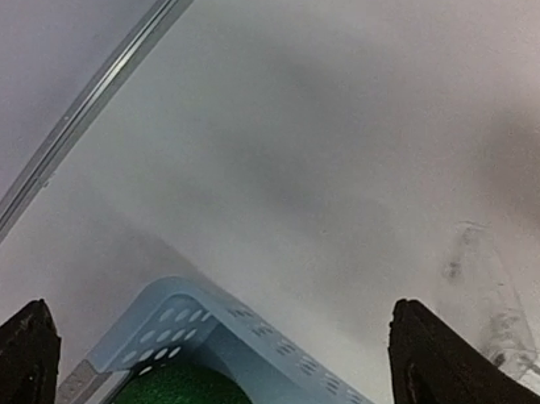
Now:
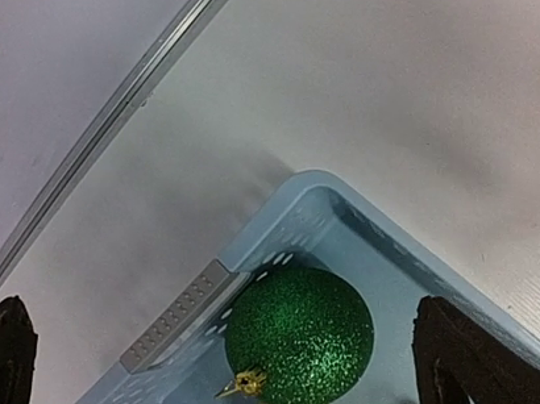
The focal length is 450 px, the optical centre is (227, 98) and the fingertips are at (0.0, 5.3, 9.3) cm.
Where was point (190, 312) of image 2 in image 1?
out of view
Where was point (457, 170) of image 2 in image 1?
[356, 260]
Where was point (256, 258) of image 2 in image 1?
[128, 358]
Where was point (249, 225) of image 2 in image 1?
[116, 328]
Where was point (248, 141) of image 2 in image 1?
[142, 225]
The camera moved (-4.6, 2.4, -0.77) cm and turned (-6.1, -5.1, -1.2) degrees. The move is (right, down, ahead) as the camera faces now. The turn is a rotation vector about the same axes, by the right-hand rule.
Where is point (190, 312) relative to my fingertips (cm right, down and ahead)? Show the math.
In image 1: out of view, so can't triangulate
Depth ≈ 19.8 cm
Right of the camera ≈ -1.8 cm
Down from the camera ≈ 10.2 cm
From the fingertips = (right, down, depth) - fingertips = (-1.8, 10.2, 19.8) - (0.0, 5.3, 9.3) = (-1.8, 4.9, 10.5) cm
Would the fingertips close on that exact spot? no
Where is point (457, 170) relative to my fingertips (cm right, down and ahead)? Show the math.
In image 1: (356, 260)
Lens distortion: too large to triangulate
Depth ≈ 24.7 cm
Right of the camera ≈ 14.0 cm
Down from the camera ≈ 4.4 cm
From the fingertips = (right, down, depth) - fingertips = (14.0, 4.4, 24.7) - (0.0, 5.3, 9.3) = (14.0, -0.9, 15.4) cm
Would the fingertips close on that exact spot? no
